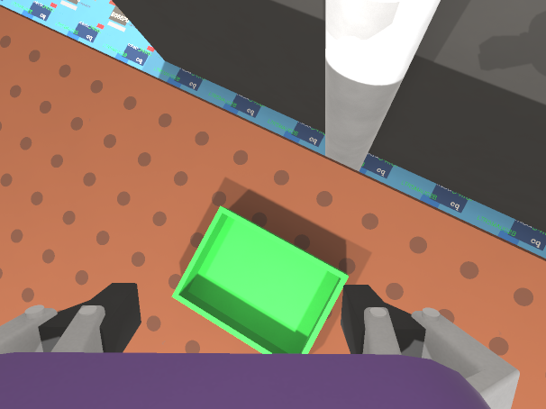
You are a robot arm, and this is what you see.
- the tray at (259, 286) distance from the spot at (514, 256): 16.3 centimetres.
- the tray at (259, 286) observed depth: 22.7 centimetres.
- closer: the spot at (486, 130) or the spot at (514, 256): The spot at (514, 256).
- measured depth of the spot at (512, 190): 65.5 centimetres.
